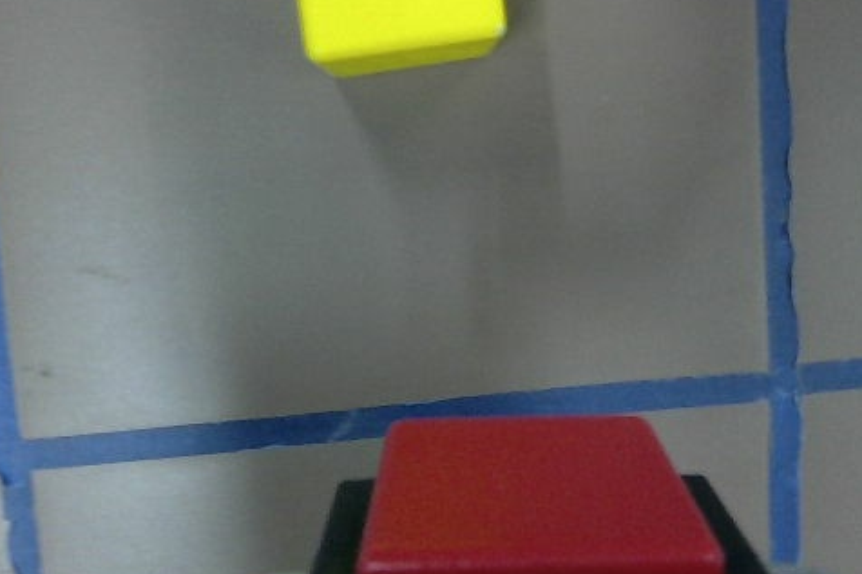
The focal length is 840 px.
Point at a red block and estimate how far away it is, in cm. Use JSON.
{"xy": [524, 535], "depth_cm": 11.4}
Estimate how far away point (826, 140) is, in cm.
25.7
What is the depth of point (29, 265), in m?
0.252
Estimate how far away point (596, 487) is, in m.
0.124
